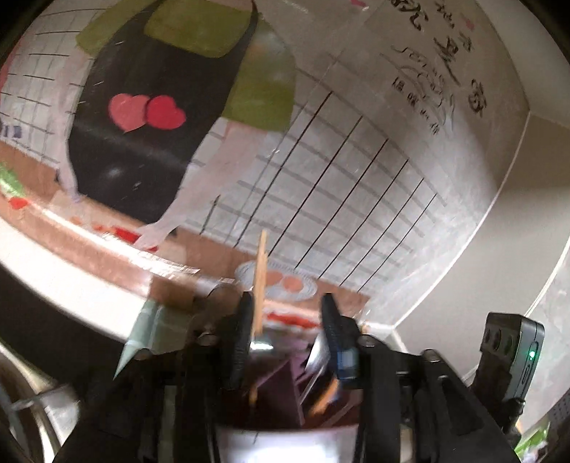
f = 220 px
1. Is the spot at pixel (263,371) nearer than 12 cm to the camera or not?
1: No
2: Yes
1
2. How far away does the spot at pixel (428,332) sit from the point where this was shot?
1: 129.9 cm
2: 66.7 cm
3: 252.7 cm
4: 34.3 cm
4
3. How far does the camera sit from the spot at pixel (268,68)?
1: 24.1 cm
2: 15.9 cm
2
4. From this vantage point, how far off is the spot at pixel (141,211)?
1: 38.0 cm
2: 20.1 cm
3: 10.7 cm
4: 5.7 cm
2
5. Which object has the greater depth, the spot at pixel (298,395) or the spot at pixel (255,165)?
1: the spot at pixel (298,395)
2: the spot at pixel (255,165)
2
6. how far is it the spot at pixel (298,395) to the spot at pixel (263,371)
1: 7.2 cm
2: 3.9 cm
2
